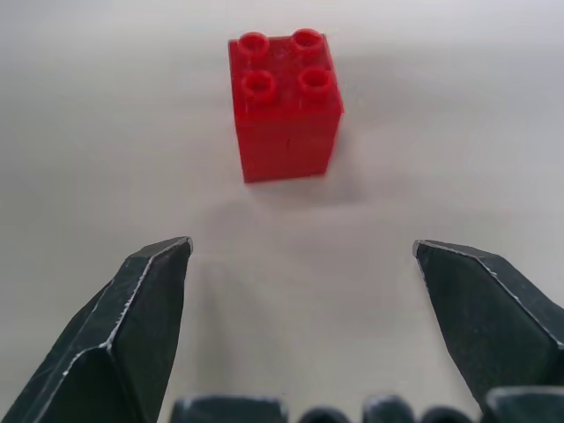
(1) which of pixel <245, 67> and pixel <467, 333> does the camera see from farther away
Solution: pixel <245, 67>
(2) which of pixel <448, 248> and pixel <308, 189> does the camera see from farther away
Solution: pixel <308, 189>
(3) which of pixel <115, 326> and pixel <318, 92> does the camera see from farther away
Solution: pixel <318, 92>
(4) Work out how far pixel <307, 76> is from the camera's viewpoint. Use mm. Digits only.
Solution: 98
